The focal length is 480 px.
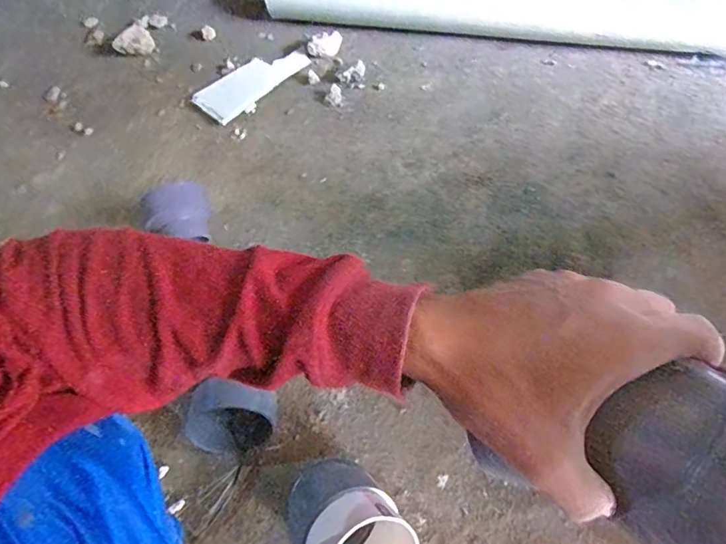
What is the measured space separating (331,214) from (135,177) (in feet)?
1.151

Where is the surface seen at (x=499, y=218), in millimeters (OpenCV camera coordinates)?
(212, -83, 738)

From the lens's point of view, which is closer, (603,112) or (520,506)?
(520,506)

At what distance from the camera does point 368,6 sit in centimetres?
98.1

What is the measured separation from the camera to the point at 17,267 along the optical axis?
229 millimetres

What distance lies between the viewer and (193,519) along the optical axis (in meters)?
0.567

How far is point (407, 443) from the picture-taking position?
22.71 inches

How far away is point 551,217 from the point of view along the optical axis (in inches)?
28.83

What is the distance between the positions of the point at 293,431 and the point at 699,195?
0.691 meters

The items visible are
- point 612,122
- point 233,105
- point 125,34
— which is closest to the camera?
point 612,122

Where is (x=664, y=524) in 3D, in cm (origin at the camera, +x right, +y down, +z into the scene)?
(31.6, 26.5, 49.2)

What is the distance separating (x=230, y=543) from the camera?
549 millimetres

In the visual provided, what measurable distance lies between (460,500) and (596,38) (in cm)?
87.6

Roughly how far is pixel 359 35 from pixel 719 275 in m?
0.781

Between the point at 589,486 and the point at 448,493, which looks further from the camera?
the point at 448,493

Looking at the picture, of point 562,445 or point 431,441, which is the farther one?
point 431,441

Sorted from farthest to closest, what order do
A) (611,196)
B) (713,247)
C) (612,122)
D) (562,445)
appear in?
(612,122) > (611,196) > (713,247) > (562,445)

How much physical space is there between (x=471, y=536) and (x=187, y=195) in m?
0.603

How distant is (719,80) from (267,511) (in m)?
1.006

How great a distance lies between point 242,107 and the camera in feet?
2.976

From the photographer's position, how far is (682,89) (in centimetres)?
83.2

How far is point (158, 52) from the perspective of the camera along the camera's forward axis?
102.4 centimetres

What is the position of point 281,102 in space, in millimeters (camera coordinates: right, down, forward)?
(-150, -318, 910)
